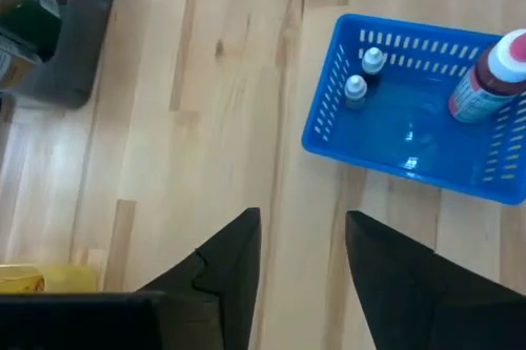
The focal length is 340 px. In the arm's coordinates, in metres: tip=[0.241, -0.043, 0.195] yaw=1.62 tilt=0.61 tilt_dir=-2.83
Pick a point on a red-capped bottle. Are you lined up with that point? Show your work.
Red-capped bottle: pixel (496, 71)
Where the gripper would land, going straight down: (326, 239)
Offset right in the image ≈ 0.109 m
Offset up in the image ≈ 0.094 m
Image right, in the arm's axes = (cos(yaw), sin(yaw)) = (cos(1.62), sin(1.62)) = (-0.049, 0.999)
Image up, in the arm's axes = (-sin(yaw), cos(yaw)) = (-0.999, -0.049)
Move = offset right * image right + offset up * image up = 0.109 * (-0.049, 0.999) + 0.094 * (-0.999, -0.049) = (-0.099, 0.104) m
New position = tip + move = (0.241, -0.043) + (-0.099, 0.104) = (0.142, 0.061) m
Length of the move = sqrt((-0.099)^2 + 0.104^2) = 0.144 m
Lined up (within 0.02 m)? 0.144 >= 0.02, so no
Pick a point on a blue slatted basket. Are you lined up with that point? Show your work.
Blue slatted basket: pixel (411, 171)
Where the gripper would land, going straight down: (326, 239)
Offset right in the image ≈ 0.062 m
Offset up in the image ≈ 0.043 m
Image right, in the arm's axes = (cos(yaw), sin(yaw)) = (cos(1.62), sin(1.62)) = (-0.049, 0.999)
Image up, in the arm's axes = (-sin(yaw), cos(yaw)) = (-0.999, -0.049)
Move = offset right * image right + offset up * image up = 0.062 * (-0.049, 0.999) + 0.043 * (-0.999, -0.049) = (-0.046, 0.060) m
New position = tip + move = (0.241, -0.043) + (-0.046, 0.060) = (0.195, 0.017) m
Length of the move = sqrt((-0.046)^2 + 0.060^2) = 0.076 m
Lined up (within 0.02 m)? 0.076 >= 0.02, so no
